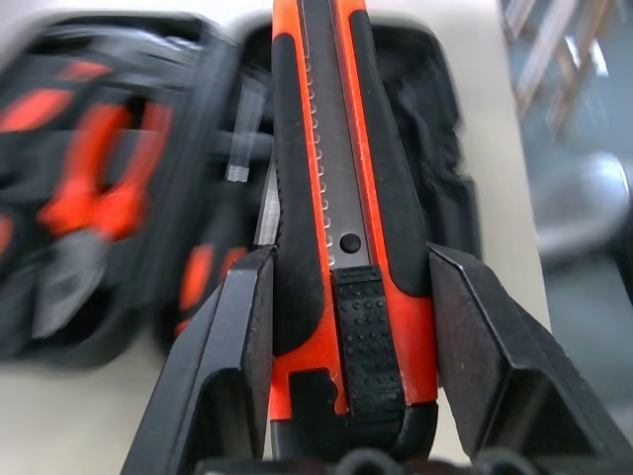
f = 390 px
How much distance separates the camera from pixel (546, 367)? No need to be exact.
2 inches
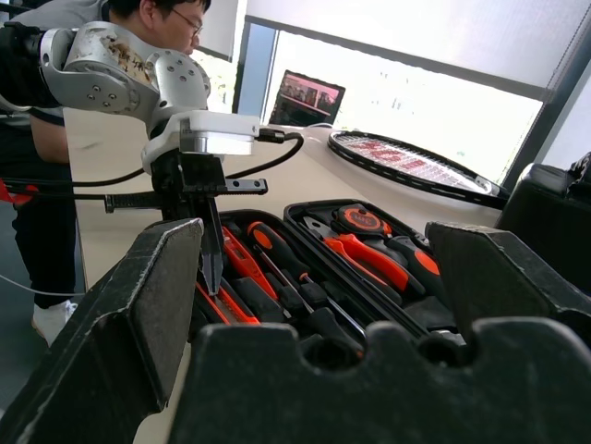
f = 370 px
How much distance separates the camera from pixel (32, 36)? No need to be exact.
11 inches
